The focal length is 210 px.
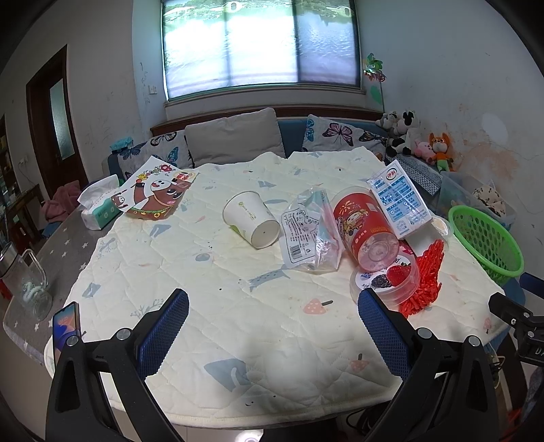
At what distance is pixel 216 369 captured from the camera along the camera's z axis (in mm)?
180

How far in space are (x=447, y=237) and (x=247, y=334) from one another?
0.41m

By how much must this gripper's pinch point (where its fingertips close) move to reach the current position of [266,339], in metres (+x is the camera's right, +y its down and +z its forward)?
(-0.005, 0.085, 0.079)

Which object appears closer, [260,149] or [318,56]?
[260,149]

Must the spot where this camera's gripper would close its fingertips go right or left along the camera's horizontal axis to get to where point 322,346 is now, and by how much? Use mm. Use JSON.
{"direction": "right", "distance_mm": 56}

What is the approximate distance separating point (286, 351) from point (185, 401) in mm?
123

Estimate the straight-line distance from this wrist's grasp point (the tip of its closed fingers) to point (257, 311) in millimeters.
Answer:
127

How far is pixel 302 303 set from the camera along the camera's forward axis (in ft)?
0.81

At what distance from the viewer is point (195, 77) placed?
156.7cm

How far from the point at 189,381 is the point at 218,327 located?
0.250 feet

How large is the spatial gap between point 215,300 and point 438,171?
53.03 inches

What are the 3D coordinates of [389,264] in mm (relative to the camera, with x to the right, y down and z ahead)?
(146, 41, 226)

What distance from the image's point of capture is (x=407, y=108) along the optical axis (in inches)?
44.97

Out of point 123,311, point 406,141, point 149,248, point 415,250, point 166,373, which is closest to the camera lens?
point 166,373

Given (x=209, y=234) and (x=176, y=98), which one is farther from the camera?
(x=176, y=98)

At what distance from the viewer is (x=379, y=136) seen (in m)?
1.24

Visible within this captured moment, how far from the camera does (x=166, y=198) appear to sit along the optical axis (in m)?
0.49

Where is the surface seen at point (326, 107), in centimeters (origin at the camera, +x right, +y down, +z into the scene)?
(46.3, -104.6, 149.9)

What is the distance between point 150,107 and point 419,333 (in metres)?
2.01

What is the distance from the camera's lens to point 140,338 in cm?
6.2

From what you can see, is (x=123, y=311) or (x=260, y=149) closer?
(x=123, y=311)

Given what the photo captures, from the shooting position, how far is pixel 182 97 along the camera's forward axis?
1.64 meters

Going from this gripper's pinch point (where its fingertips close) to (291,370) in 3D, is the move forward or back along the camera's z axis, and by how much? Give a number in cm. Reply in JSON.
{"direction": "forward", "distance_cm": 4.8}

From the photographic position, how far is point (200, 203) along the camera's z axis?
0.47 meters

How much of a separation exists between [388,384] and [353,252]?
0.534ft

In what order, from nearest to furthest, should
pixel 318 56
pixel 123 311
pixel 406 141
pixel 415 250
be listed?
pixel 123 311 → pixel 415 250 → pixel 406 141 → pixel 318 56

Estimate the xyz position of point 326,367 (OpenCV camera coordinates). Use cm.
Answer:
(5.7, 13.9, 17.7)
